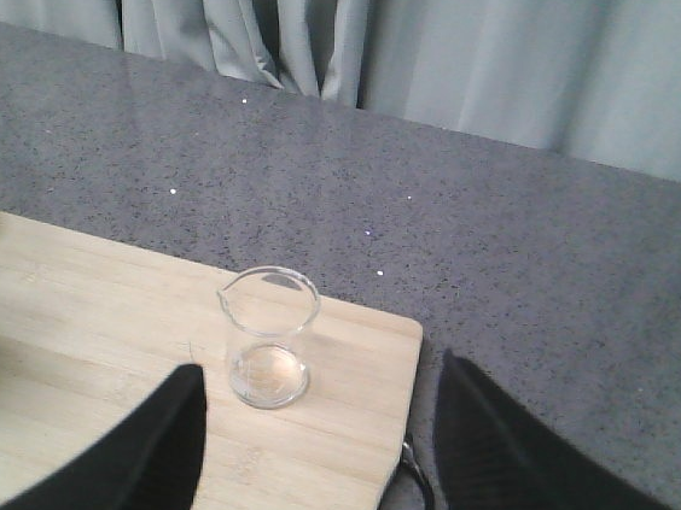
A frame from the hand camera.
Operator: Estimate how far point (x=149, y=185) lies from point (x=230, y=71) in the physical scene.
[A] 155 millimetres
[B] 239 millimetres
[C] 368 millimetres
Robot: B
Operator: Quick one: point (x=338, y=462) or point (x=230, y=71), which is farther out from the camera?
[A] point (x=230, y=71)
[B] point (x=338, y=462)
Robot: A
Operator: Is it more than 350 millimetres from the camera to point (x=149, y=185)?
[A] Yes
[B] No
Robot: A
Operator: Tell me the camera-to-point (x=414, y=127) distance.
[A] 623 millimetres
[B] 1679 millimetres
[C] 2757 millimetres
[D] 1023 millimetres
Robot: A
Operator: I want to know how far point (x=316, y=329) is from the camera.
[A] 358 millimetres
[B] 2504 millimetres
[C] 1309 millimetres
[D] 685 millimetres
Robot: A
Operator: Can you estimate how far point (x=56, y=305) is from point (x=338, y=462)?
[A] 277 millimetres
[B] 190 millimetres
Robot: B
